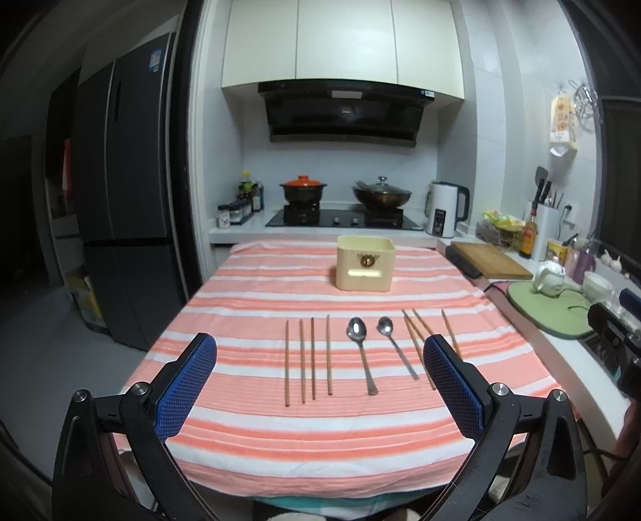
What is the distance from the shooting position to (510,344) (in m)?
0.427

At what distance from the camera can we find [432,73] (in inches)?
34.64

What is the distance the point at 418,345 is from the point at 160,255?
113.9 centimetres

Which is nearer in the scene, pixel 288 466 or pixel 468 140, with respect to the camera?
pixel 288 466

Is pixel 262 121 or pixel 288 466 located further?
pixel 262 121

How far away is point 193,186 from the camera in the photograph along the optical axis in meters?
0.904

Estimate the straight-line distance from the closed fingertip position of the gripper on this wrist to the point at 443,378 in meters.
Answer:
0.070

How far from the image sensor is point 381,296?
2.196 feet

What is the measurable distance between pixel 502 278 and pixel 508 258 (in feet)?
0.692

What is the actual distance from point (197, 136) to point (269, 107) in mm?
513

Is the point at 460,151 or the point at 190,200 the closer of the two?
the point at 190,200

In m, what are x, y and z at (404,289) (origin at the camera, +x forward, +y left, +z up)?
(0.699, -0.255, -0.073)

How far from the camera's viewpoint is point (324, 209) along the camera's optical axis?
61.17 inches

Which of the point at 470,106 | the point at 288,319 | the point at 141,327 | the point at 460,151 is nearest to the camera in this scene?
the point at 288,319

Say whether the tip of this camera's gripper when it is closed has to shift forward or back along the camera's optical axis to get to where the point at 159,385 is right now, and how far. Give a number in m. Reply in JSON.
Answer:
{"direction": "back", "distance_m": 0.065}

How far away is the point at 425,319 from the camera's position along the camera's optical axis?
0.559 m

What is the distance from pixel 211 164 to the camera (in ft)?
3.322

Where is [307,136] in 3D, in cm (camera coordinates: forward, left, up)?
(135.9, 6.3, 77.8)

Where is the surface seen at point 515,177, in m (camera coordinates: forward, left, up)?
(0.869, -0.964, 0.431)

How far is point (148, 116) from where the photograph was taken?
30.46 inches

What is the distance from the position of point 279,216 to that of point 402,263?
0.722m

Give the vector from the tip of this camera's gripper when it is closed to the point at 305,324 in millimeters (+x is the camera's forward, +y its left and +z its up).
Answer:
(421, 29, -100)

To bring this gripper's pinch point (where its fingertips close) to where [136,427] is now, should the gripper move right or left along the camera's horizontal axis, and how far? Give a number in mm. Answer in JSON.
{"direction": "left", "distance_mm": 52}

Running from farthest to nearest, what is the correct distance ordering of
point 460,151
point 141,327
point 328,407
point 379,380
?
point 141,327 → point 460,151 → point 379,380 → point 328,407

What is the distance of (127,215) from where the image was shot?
96.3cm

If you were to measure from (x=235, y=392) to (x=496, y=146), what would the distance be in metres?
1.425

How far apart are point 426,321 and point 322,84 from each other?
3.655 ft
